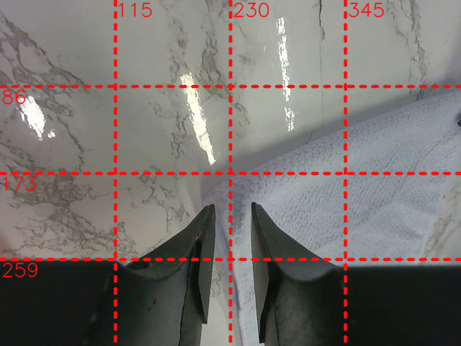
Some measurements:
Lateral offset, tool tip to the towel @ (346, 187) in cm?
right: 8.9
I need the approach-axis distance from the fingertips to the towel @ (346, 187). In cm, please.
5.2
